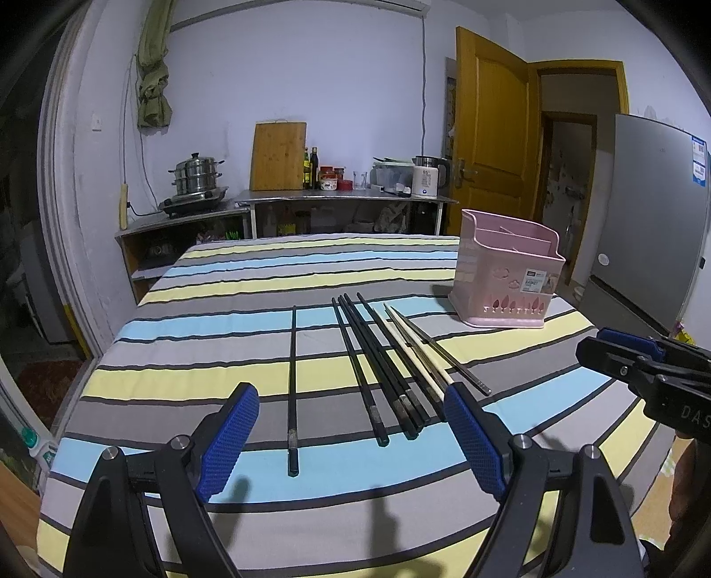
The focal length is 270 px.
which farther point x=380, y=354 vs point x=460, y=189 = point x=460, y=189
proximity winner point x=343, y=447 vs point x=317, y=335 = point x=343, y=447
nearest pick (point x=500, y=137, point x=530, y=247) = point x=530, y=247
